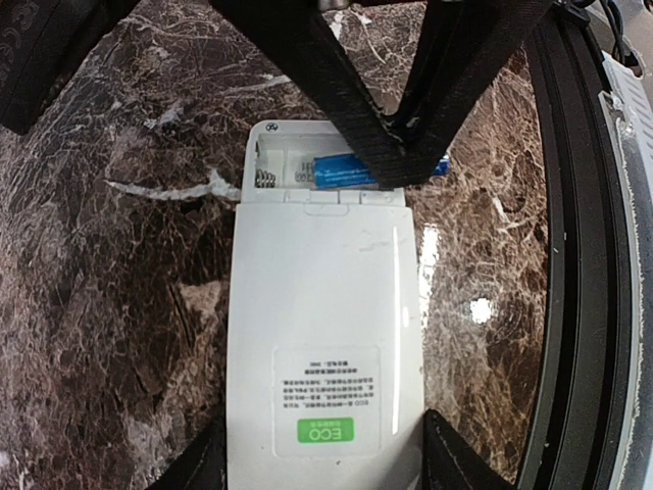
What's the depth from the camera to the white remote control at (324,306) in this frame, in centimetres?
approximately 9.4 cm
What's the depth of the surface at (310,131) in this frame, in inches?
approximately 4.6 in
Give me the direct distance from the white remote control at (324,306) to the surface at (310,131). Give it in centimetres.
approximately 6.0 cm
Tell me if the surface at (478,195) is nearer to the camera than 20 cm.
yes
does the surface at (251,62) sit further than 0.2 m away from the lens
no
